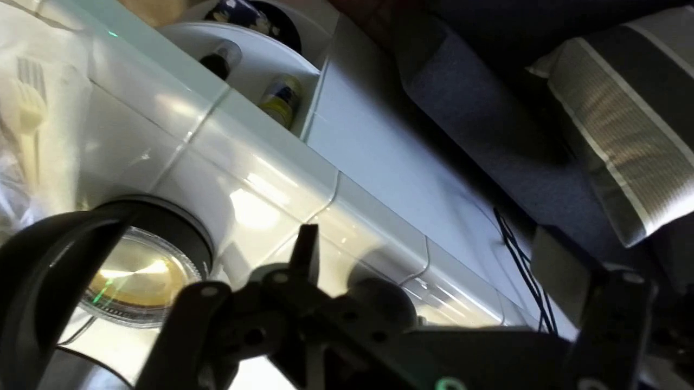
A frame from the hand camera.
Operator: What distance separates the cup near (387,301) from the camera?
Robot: 18.7 inches.
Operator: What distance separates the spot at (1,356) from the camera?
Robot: 9.7 inches.
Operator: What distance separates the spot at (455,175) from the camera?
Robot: 34.5 inches.
